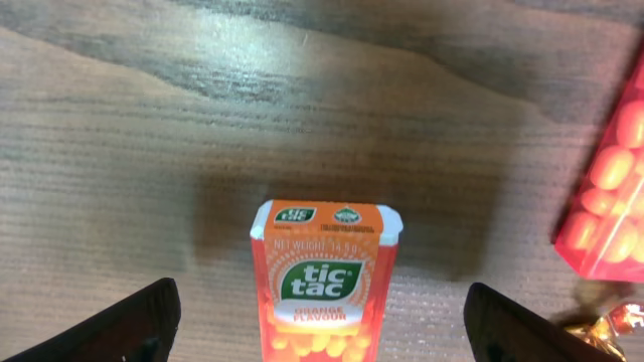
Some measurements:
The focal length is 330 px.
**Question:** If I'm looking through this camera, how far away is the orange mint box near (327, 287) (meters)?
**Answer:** 0.089 m.

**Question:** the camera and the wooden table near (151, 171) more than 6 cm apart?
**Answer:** Yes.

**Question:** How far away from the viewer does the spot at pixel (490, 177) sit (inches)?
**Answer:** 3.5 in.

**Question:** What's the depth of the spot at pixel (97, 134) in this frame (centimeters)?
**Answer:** 8.8 cm.

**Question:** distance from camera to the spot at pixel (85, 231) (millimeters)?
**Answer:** 102 mm.

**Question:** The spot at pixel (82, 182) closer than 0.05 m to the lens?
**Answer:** No.

